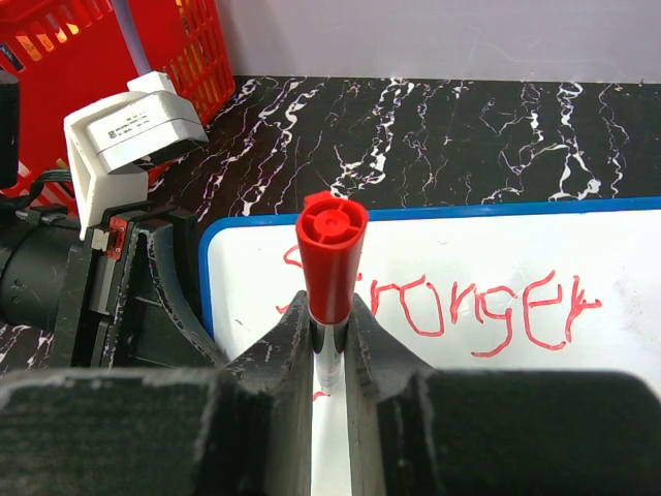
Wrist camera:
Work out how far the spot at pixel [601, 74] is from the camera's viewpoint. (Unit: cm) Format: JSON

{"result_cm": 48.3}

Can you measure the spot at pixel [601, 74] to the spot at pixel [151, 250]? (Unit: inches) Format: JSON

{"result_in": 21.5}

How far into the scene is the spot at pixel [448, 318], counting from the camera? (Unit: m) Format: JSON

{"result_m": 0.198}

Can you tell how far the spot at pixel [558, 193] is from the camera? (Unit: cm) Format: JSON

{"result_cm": 39.5}

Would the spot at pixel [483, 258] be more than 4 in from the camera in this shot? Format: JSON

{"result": true}

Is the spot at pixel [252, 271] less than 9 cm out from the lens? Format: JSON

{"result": false}

